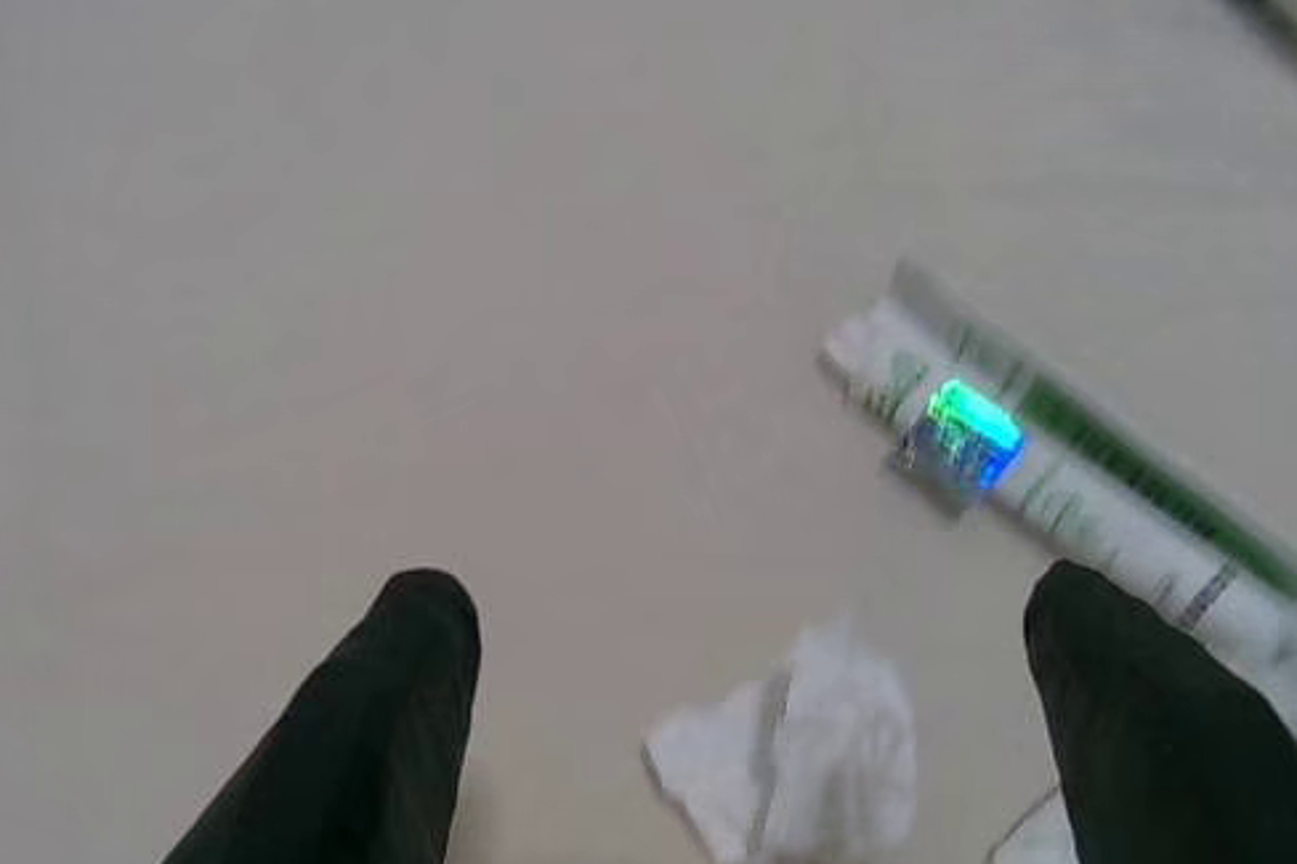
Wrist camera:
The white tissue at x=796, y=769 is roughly 5.2 centimetres across.
